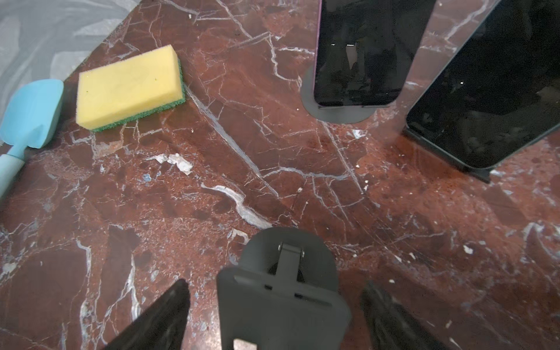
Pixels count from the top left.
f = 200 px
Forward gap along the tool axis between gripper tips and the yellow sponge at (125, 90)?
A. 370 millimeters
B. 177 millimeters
B. 177 millimeters

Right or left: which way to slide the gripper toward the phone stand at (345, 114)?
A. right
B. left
A. right

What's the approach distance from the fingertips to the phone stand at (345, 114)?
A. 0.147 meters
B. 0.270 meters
A. 0.147 meters

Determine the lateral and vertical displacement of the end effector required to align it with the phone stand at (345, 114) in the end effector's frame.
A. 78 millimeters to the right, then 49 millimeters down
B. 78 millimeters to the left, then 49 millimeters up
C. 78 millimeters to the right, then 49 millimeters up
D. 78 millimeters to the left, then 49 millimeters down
C. 78 millimeters to the right, then 49 millimeters up

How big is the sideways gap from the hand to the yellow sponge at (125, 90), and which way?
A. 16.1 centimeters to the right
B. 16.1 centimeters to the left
B. 16.1 centimeters to the left

